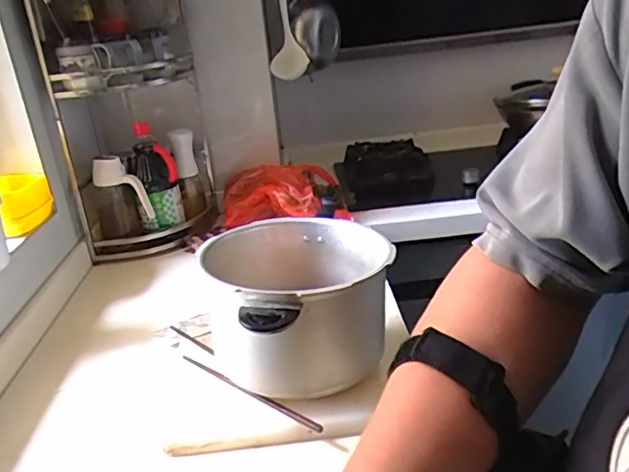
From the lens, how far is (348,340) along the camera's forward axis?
630 millimetres

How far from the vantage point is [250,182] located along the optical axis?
1236 millimetres

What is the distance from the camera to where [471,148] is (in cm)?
164.1

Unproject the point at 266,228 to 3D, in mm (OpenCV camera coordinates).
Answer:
(-66, -10, 766)

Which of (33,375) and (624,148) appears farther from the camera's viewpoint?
(33,375)

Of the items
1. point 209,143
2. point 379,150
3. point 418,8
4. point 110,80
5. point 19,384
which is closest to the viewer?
point 19,384

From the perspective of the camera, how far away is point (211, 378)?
0.712 meters

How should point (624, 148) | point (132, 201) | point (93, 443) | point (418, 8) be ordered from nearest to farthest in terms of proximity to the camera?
point (624, 148) → point (93, 443) → point (132, 201) → point (418, 8)

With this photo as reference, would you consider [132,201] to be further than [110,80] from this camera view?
Yes

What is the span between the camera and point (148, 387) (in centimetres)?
75.5

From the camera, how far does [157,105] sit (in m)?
1.147

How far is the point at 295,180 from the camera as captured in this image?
1.248 meters

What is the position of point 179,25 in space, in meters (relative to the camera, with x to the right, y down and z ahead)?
(-0.285, -0.444, 1.164)

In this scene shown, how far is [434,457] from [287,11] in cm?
118.0

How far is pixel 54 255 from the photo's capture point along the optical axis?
101.0 cm

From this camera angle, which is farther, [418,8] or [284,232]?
[418,8]

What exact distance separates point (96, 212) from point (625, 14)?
1.048 metres

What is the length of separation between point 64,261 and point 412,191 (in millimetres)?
856

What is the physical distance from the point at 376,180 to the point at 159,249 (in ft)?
1.941

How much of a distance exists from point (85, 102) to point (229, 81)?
1.264 ft

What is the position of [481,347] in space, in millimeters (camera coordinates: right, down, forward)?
(97, 65, 325)

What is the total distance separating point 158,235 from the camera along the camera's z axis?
3.820 ft
